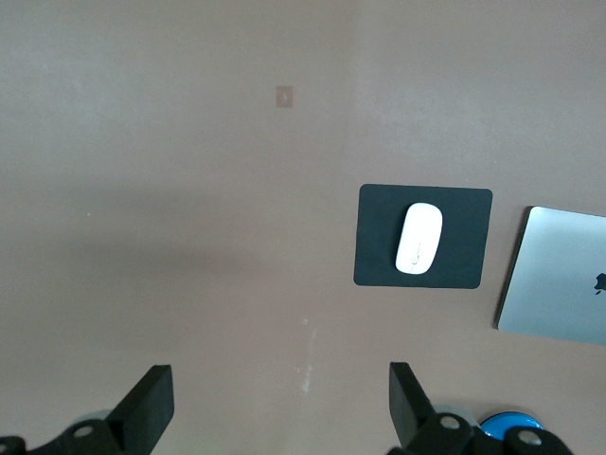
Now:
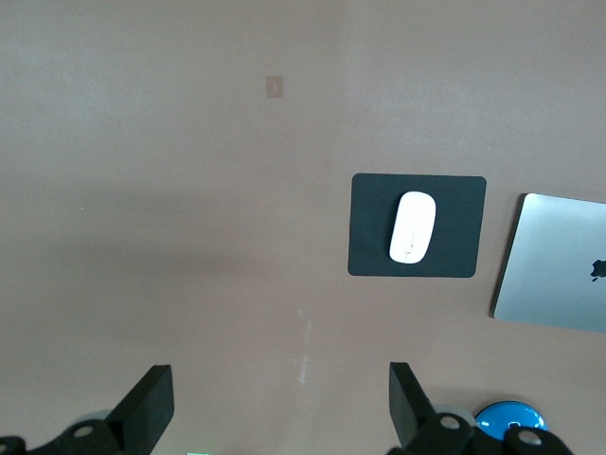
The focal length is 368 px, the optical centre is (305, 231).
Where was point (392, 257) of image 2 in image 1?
[398, 267]
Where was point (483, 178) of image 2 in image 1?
[489, 191]
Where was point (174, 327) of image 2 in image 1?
[179, 334]
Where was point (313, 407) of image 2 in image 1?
[316, 415]
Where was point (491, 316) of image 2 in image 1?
[495, 327]
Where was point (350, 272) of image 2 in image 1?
[356, 282]
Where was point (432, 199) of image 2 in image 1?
[438, 211]
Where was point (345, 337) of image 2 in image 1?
[349, 347]
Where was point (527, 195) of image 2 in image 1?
[533, 208]
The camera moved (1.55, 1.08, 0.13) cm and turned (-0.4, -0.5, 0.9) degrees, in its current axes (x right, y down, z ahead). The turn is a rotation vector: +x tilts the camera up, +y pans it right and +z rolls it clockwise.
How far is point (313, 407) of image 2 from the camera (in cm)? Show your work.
In image 1: (316, 415)
Lens distortion: small
With the camera's turn undone = (316, 415) rotated by (0.4, 0.5, -0.9) degrees = (322, 412)
Disparity in x = 322 - 313 = 9 px, too small to triangulate
Depth ≈ 64.7 cm
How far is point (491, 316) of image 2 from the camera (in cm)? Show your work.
In image 1: (495, 327)
Lens distortion: small
With the camera's turn undone = (495, 327) rotated by (0.4, 0.5, -0.9) degrees = (500, 322)
Disparity in x = 500 - 491 = 9 px, too small to triangulate
Depth ≈ 61.3 cm
